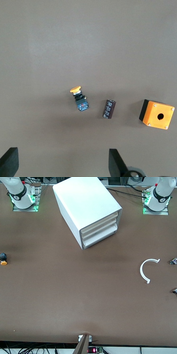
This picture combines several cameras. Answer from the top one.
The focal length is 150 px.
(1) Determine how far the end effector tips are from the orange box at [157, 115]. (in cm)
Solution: 44.1 cm
